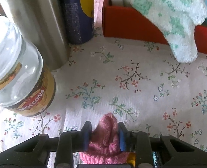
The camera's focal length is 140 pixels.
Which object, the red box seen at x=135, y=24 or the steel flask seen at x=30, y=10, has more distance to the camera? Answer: The red box
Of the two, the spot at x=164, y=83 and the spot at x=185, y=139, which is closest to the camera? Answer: The spot at x=185, y=139
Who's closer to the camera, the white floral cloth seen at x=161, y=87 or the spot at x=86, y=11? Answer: The spot at x=86, y=11
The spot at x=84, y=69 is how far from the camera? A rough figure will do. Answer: 21 cm
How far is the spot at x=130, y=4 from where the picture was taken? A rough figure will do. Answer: 18 cm
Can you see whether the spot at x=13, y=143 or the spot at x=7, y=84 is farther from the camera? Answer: The spot at x=13, y=143
